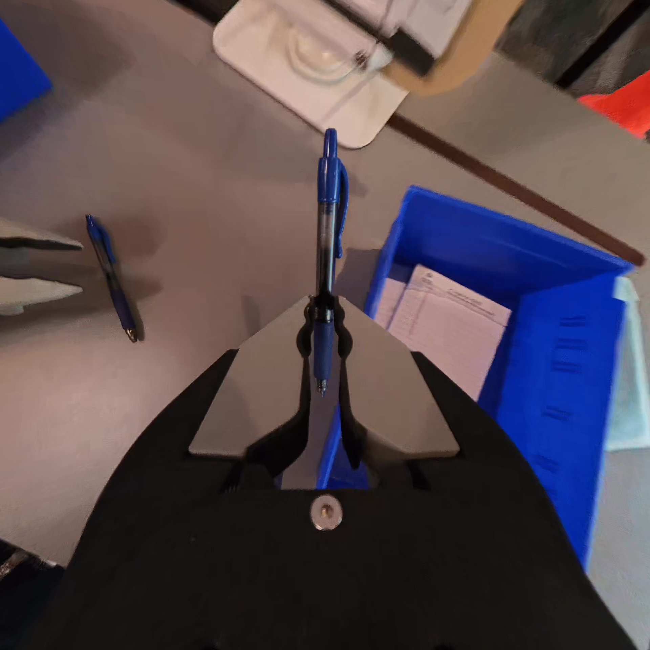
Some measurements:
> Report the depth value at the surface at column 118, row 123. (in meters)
0.305m.
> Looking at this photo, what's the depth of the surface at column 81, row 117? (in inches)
11.9in.
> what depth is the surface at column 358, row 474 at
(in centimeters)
29.5cm.
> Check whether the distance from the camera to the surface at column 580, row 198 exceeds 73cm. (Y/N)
N.
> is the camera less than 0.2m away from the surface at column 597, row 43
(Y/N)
N.
